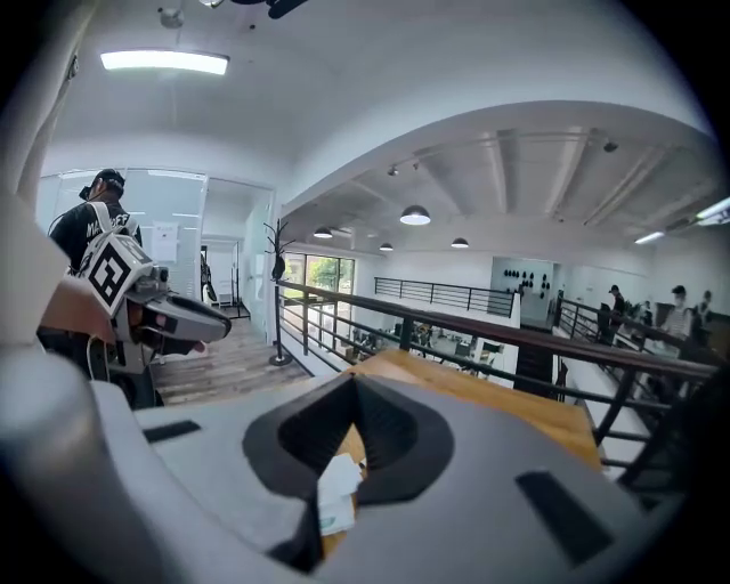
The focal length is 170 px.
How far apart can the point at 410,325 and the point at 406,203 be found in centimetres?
508.0

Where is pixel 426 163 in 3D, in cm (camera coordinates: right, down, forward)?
(141.9, -271.2, 303.3)

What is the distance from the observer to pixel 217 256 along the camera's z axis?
3852 mm

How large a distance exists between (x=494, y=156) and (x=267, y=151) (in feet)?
13.484

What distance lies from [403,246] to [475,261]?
3000 millimetres

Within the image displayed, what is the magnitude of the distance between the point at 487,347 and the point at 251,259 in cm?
788.5

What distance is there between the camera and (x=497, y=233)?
494.2 cm

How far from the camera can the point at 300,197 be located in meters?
2.089

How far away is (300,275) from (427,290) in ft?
17.040

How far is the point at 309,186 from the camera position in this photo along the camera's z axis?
1.793 m

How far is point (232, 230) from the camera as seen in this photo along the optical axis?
3.634 meters

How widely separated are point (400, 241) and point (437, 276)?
2196 mm

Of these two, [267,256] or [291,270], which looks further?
[291,270]

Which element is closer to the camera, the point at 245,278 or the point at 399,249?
the point at 245,278

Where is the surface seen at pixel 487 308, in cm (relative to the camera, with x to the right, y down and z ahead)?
(478.2, 64.7, 553.2)

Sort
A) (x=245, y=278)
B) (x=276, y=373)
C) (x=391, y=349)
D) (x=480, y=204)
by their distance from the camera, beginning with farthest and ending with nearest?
1. (x=480, y=204)
2. (x=245, y=278)
3. (x=276, y=373)
4. (x=391, y=349)

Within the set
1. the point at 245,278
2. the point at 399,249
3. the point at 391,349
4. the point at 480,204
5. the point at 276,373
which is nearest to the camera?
the point at 391,349

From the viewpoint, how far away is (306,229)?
538.5cm

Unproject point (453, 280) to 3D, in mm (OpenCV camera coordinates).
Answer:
(3681, -437, 6230)

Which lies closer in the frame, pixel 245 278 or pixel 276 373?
pixel 276 373

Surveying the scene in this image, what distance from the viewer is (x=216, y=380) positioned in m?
1.417

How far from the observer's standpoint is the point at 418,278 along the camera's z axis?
7134 millimetres

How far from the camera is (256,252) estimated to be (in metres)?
2.620
